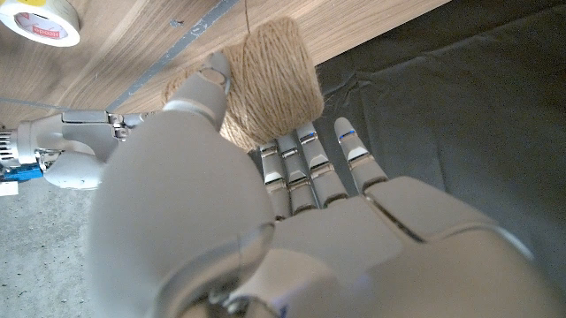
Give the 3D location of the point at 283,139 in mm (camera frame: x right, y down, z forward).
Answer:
(3, -16, 137)

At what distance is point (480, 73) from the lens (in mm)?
339

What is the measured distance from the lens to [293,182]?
0.410 feet

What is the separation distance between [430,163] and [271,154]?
367 mm

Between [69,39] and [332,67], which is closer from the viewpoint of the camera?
[69,39]

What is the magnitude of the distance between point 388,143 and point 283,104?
1.178 ft

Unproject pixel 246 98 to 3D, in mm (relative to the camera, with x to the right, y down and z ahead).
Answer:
(-19, -35, 115)

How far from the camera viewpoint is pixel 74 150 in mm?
226

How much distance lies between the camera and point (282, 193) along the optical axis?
0.120 m

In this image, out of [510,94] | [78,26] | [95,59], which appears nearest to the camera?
[78,26]

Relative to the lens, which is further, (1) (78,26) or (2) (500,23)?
(2) (500,23)

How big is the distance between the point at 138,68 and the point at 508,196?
686 millimetres

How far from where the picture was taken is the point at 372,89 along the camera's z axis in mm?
421

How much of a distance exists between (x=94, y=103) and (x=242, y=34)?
429 millimetres

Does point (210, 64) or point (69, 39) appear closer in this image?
point (210, 64)

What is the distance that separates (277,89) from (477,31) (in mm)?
456

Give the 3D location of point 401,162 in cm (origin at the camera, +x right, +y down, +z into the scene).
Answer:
(24.2, -0.3, 38.9)

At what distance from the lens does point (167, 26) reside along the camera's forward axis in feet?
1.020

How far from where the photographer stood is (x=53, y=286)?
56.8cm

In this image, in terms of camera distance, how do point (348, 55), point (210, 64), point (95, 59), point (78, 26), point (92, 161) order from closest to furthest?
point (210, 64)
point (92, 161)
point (78, 26)
point (95, 59)
point (348, 55)

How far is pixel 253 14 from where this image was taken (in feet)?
1.042

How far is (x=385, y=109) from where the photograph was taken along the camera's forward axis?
16.00 inches
